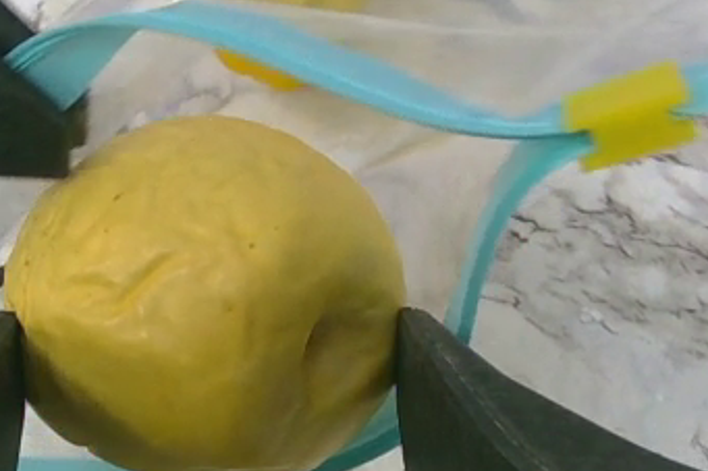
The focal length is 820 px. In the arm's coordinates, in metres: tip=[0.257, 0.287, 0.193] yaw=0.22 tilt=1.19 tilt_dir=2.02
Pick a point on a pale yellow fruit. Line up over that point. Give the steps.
Pale yellow fruit: at (206, 291)
Going straight down, the gripper lands at: (217, 332)
Gap right in the image ≈ 0.014 m
Gap up in the image ≈ 0.002 m
Image right, in the arm's axes = (cos(yaw), sin(yaw)) = (cos(0.22), sin(0.22)) = (0.976, 0.218)
Image up, in the arm's axes = (-sin(yaw), cos(yaw)) = (-0.218, 0.976)
Move = gap right × image right + gap up × image up = 0.014 × (0.976, 0.218) + 0.002 × (-0.218, 0.976) = (0.013, 0.005) m
Goal = tip + move = (0.257, 0.287) + (0.013, 0.005) = (0.270, 0.292) m
Distance to move = √(0.013² + 0.005²) = 0.014 m
Lined up already (within 0.02 m)? 0.014 < 0.02, so yes
